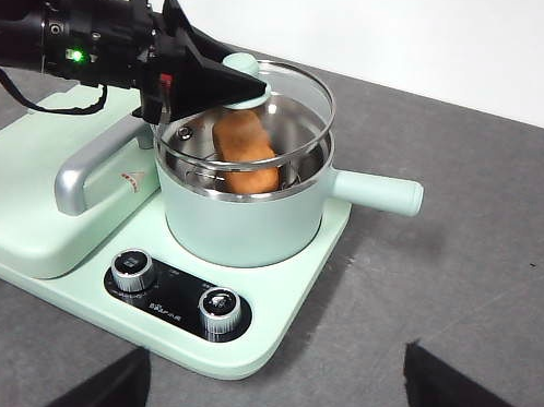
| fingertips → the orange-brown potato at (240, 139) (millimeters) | 327 |
